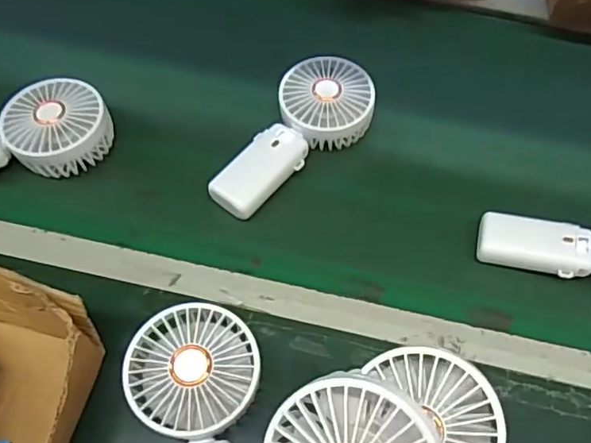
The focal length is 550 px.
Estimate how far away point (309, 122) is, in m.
0.48
